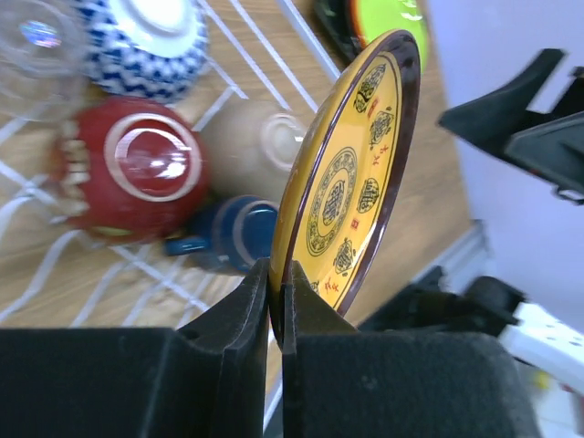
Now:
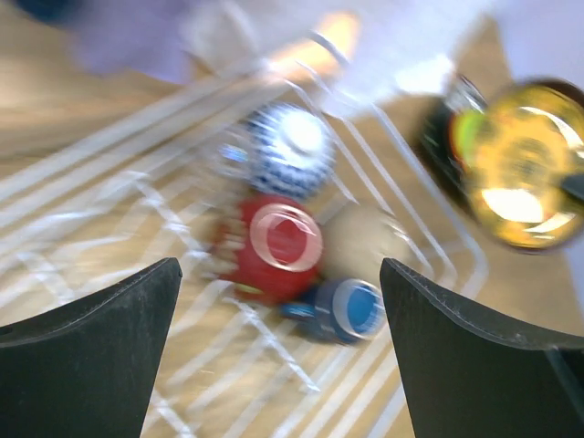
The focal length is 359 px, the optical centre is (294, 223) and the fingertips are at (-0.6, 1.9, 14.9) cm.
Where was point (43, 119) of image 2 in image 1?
out of view
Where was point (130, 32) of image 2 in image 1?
out of view
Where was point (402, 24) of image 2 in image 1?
out of view
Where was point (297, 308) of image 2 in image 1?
[186, 243]
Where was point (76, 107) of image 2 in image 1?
out of view
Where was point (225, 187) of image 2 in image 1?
[43, 91]
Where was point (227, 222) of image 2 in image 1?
[63, 145]
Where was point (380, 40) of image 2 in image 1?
out of view
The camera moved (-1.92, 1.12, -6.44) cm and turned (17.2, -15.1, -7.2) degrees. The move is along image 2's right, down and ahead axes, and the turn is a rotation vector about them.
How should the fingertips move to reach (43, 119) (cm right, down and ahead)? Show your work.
In image 1: out of view, so can't triangulate
Estimated depth ≈ 28.4 cm
Right of the camera ≈ -20.2 cm
Down from the camera ≈ -8.3 cm
Offset = (right, down, depth) - fingertips = (-20.2, -8.3, 28.4) - (-0.6, 1.9, 14.9) = (-19.6, -10.2, 13.5) cm
Is that point where the fingertips would close? no
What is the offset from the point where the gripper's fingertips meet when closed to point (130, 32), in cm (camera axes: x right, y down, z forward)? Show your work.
In image 1: out of view, so can't triangulate
Estimated depth ≈ 20.7 cm
Right of the camera ≈ -9.6 cm
Down from the camera ≈ -11.2 cm
Offset = (right, down, depth) - fingertips = (-9.6, -11.2, 20.7) - (-0.6, 1.9, 14.9) = (-9.0, -13.1, 5.8) cm
Is that point where the fingertips would close? no
